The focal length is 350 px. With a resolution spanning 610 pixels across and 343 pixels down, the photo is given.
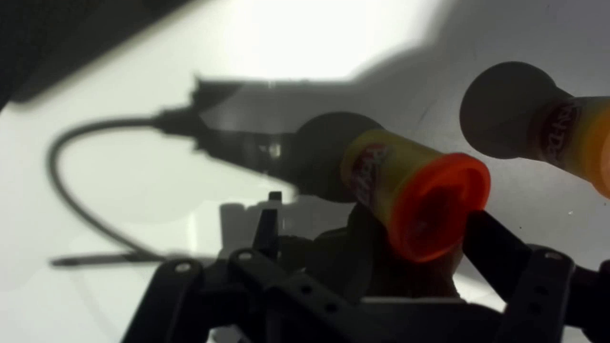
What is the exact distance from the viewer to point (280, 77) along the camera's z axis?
0.615ft

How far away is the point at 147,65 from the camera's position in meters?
0.185

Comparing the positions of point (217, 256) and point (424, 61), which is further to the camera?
point (217, 256)

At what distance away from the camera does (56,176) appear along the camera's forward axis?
201 mm

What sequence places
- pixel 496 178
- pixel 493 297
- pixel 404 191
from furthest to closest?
pixel 493 297 > pixel 496 178 > pixel 404 191

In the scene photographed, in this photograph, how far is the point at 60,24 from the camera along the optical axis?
0.180m

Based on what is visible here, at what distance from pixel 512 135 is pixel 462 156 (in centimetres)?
8.2

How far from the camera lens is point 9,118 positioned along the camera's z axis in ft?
0.632

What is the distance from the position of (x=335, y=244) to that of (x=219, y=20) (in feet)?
0.464

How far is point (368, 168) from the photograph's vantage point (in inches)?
6.45

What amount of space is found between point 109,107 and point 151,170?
4.0cm

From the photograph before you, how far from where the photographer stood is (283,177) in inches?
7.98

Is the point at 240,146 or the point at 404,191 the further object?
the point at 240,146

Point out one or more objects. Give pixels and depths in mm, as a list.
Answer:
- red-lidded container (414,190): 136 mm

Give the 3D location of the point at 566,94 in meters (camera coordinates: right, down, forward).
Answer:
(0.143, -0.044, 0.192)

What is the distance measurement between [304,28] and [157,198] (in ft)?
0.419

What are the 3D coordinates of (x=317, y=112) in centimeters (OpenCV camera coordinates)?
(0.6, -3.4, 19.3)

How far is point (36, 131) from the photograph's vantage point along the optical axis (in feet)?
0.638
